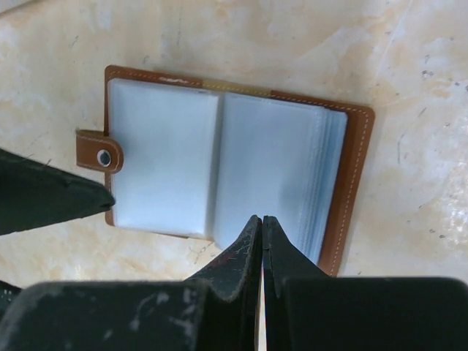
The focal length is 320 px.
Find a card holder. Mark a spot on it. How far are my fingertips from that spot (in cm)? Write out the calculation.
Where the fingertips would meet: pixel (264, 221), depth ≈ 14.9 cm
Card holder: pixel (172, 168), depth ≈ 18.8 cm
Forward = object depth - fingertip depth = 18.8 - 14.9 = 3.9 cm
Right of the fingertips ≈ -5.6 cm
Down from the fingertips ≈ -2.6 cm
Total distance = √(forward² + right² + down²) = √(3.9² + (-5.6)² + (-2.6)²) = 7.3 cm
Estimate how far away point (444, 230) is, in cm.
16.7
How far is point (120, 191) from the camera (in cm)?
19.2
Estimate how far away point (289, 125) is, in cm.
16.7
